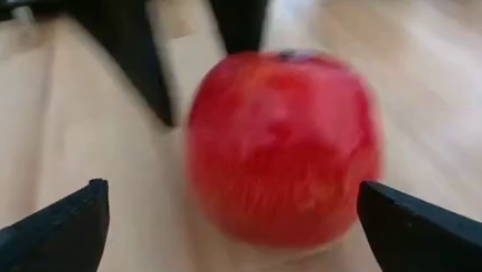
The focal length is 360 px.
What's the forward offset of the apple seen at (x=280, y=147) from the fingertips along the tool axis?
Approximately 1.2 centimeters
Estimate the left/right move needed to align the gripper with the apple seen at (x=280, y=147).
1.4 centimeters to the right
